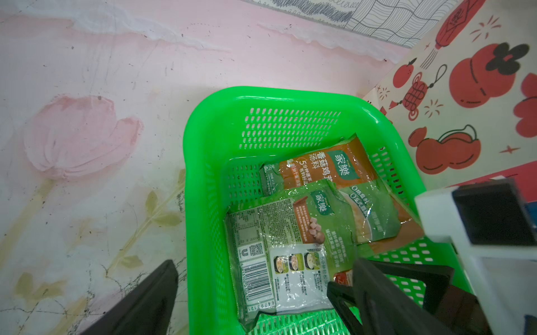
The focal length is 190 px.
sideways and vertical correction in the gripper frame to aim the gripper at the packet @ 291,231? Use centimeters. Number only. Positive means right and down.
3.1, 7.5
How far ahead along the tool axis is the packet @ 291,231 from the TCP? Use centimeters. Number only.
9.8
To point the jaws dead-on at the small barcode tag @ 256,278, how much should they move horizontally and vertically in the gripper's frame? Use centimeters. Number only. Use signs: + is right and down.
-0.9, 11.1
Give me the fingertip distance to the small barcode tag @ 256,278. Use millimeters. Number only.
130
